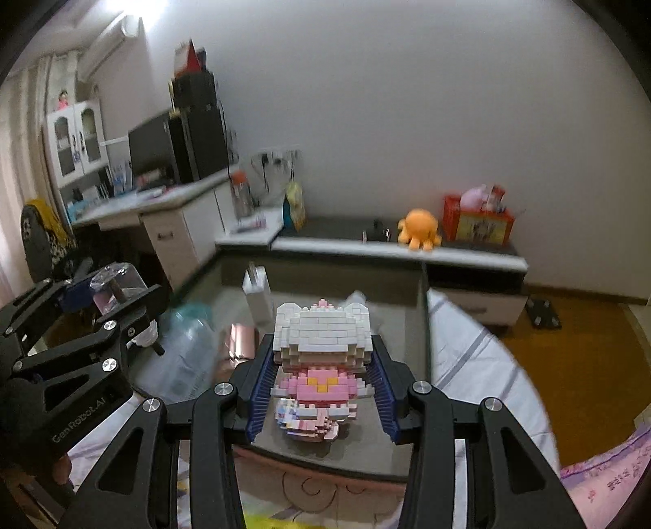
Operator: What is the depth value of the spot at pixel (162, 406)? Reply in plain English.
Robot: Close to 0.062 meters.
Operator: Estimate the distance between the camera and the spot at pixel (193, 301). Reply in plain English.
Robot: Somewhere near 0.285 meters.
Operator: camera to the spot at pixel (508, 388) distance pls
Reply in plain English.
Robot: 0.169 meters or so.
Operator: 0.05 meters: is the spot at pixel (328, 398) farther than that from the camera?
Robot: yes
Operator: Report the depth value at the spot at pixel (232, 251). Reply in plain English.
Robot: 0.330 meters or so.
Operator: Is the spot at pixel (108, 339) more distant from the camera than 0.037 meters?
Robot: yes
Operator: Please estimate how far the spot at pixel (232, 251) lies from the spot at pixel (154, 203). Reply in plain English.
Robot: Around 0.850 meters.
